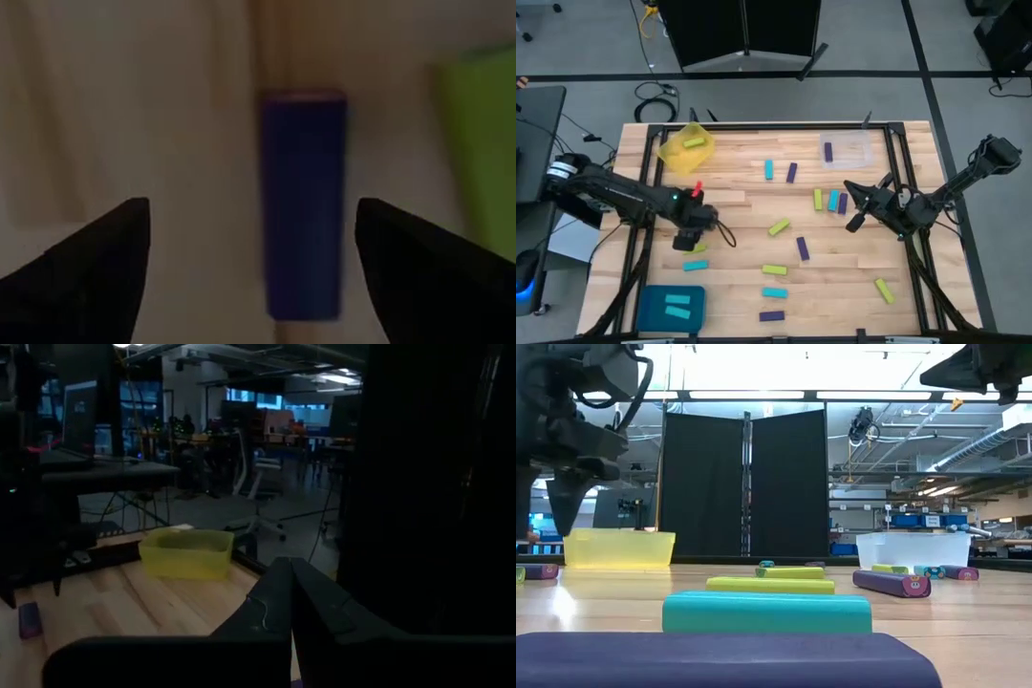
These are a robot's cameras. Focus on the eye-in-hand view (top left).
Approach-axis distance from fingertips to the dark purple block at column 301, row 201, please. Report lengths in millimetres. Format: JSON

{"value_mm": 32}

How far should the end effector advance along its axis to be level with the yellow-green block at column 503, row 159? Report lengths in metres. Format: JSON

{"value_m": 0.022}

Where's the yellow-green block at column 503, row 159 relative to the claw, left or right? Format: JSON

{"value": "right"}

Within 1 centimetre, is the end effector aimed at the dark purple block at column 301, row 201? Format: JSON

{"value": false}

